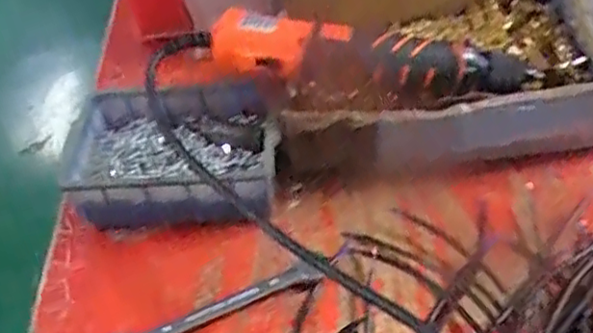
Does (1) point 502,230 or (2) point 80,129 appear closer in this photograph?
(1) point 502,230

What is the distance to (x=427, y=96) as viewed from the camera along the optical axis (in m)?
0.48

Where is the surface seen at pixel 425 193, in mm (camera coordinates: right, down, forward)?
(88, 19, 457)

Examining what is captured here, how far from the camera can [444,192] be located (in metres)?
0.46

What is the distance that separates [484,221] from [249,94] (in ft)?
0.61

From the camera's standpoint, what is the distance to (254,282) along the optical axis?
427 mm

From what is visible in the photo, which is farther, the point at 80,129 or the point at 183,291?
the point at 80,129

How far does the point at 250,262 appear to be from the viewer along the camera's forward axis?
43.9 centimetres

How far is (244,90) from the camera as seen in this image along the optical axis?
1.585 feet

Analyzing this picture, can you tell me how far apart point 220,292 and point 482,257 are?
0.556 feet

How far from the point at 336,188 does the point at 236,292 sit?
0.333ft

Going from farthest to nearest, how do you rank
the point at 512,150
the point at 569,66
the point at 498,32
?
the point at 498,32
the point at 569,66
the point at 512,150

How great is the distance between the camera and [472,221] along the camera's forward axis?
0.44 metres

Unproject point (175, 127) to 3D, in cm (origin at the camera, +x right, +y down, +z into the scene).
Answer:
(-9.1, -3.0, 50.7)

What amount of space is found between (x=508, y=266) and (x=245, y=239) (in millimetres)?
171

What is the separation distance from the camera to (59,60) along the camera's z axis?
1.65 m

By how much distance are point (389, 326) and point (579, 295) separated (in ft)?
0.37

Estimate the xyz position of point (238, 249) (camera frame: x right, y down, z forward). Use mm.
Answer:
(-39, 56, 449)

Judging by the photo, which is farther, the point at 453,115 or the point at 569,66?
the point at 569,66

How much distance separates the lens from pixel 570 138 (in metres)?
0.46

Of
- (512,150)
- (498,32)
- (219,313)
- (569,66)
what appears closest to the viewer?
(219,313)

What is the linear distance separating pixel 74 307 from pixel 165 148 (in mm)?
129

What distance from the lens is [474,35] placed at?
57.2 cm
